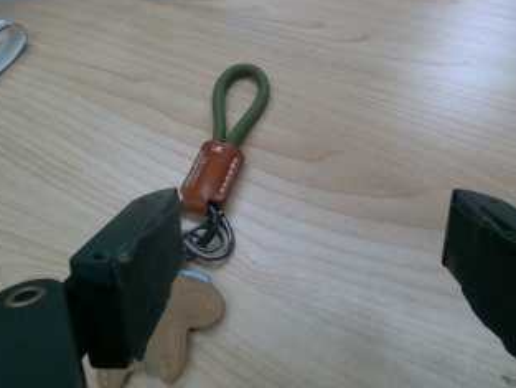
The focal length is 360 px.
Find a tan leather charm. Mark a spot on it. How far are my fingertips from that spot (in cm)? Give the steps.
Where the fingertips would meet: at (312, 210), depth ≈ 11.2 cm
Tan leather charm: at (211, 177), depth ≈ 17.6 cm
Forward = object depth - fingertip depth = 17.6 - 11.2 = 6.4 cm
Right of the fingertips ≈ -4.4 cm
Down from the fingertips ≈ -1.2 cm
Distance = √(forward² + right² + down²) = √(6.4² + (-4.4)² + (-1.2)²) = 7.9 cm
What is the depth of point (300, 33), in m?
0.245
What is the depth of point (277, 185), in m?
0.186
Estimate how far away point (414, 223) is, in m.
0.173
